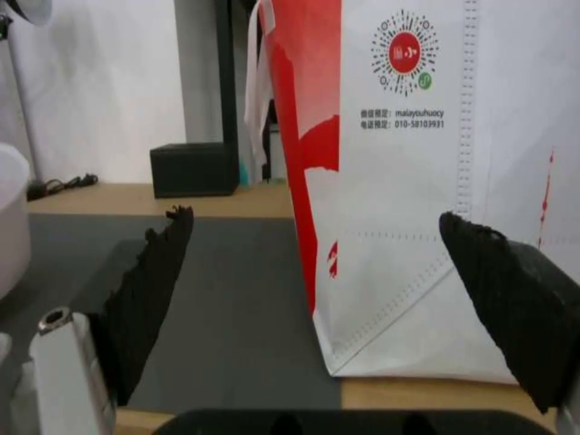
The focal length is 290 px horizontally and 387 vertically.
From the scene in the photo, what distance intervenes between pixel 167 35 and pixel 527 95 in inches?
34.03

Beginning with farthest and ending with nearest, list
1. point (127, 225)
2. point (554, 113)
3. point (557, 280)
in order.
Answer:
point (127, 225)
point (554, 113)
point (557, 280)

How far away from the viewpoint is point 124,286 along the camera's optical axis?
0.08 m

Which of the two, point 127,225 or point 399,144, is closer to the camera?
point 399,144

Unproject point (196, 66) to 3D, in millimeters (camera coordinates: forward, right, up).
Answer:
(922, -295, 357)

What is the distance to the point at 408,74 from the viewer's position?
205 mm

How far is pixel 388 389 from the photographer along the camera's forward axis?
0.24 m

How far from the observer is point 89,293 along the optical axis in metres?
0.08

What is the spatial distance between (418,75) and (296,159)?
10.6 centimetres

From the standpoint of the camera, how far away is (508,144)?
0.20m

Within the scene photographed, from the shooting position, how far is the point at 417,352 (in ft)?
0.78

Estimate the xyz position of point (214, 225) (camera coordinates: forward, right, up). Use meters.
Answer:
(0.572, -0.148, -0.009)

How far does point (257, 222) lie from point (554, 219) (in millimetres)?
450

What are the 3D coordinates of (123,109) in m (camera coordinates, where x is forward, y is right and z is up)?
(0.894, -0.508, 0.251)

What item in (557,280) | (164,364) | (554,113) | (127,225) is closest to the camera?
(557,280)

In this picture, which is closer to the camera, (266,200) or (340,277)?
(340,277)

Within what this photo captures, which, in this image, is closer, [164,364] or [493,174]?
[493,174]

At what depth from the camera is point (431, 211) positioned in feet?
0.70

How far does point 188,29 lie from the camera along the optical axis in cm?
86.8

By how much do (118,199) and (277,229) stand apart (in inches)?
18.49

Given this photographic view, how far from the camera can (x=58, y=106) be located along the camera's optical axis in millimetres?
939

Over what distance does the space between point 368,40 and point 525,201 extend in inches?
5.42

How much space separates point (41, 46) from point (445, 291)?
119.9cm
